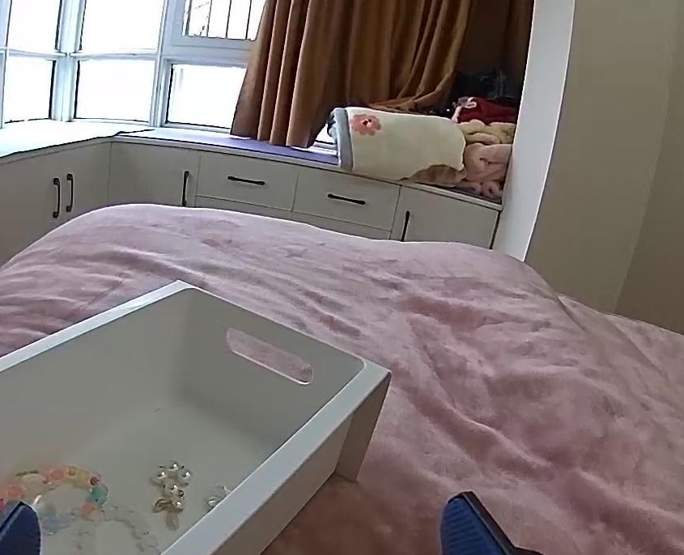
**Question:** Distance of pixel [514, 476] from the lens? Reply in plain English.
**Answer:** 15.1 in.

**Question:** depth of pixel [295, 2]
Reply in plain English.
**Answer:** I'd estimate 74.7 in.

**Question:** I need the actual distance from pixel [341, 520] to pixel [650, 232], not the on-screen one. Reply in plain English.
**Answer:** roughly 64.9 in

